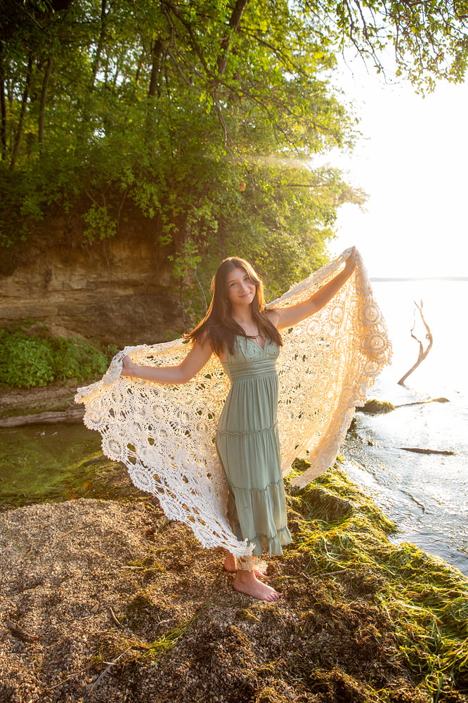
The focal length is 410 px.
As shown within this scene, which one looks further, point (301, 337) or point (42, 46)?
point (42, 46)

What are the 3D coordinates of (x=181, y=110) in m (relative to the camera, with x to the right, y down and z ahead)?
(-0.86, -3.98, 6.76)

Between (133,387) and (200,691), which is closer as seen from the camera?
(200,691)

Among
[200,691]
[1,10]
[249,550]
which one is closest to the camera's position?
[200,691]

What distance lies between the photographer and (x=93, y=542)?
314cm

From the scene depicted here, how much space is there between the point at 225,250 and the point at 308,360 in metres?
5.27

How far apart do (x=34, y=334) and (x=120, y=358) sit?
608 cm

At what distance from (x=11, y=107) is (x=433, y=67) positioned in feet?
29.6

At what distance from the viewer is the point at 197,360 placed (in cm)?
263

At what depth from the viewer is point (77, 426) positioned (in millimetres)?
6004

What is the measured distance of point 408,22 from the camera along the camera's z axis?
505 centimetres

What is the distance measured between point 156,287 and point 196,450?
6.70 m

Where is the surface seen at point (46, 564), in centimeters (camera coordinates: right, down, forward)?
(-132, 150, 289)

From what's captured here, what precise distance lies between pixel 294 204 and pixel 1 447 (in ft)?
20.9

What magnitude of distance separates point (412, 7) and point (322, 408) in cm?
512

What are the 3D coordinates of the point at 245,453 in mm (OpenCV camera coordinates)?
(72, 632, 2555)

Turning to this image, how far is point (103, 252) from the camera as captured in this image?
860cm

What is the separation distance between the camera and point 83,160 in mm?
7465

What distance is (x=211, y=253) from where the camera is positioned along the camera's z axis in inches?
323

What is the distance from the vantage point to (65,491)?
13.3 feet

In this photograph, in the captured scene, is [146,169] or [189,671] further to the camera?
[146,169]

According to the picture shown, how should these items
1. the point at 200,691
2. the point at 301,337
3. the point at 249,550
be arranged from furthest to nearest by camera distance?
the point at 301,337, the point at 249,550, the point at 200,691

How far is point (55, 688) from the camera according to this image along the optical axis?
2.02 m
